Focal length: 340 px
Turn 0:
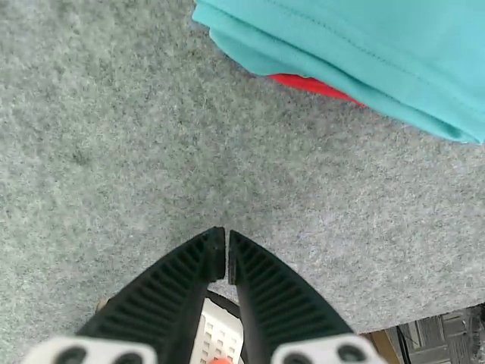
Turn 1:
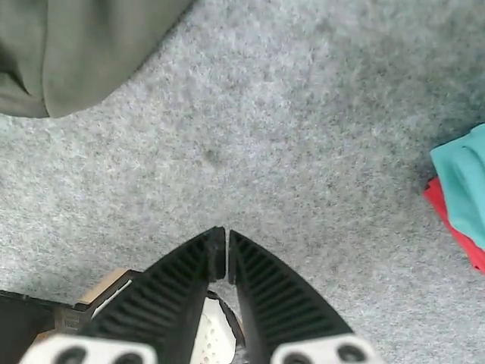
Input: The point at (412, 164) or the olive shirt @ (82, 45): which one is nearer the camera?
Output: The olive shirt @ (82, 45).
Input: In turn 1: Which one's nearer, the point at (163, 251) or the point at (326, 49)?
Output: The point at (326, 49).
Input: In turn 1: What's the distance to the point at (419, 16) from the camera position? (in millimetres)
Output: 148 mm.
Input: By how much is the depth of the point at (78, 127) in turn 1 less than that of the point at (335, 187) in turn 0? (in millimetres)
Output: 33 mm.
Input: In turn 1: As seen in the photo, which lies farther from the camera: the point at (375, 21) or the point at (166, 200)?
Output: The point at (166, 200).
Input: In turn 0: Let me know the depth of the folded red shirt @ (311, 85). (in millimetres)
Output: 169 mm.
